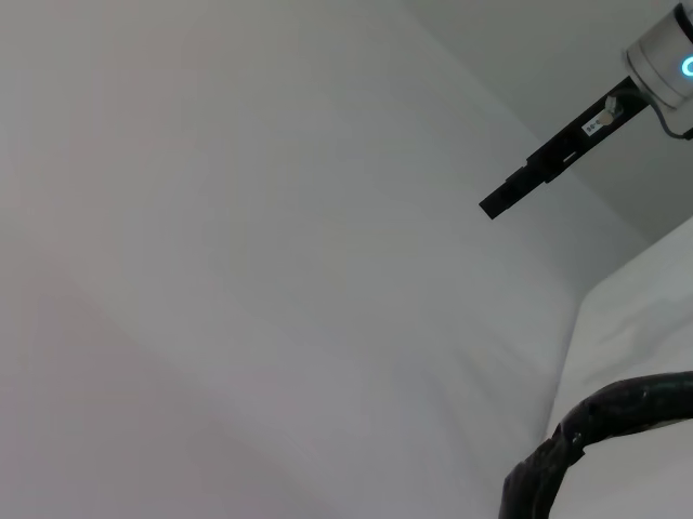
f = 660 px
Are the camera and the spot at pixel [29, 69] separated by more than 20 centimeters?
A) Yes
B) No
A
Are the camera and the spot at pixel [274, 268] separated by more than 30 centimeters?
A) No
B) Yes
B
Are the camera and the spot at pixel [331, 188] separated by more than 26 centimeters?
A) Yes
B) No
A
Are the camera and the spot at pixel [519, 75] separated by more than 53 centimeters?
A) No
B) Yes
B
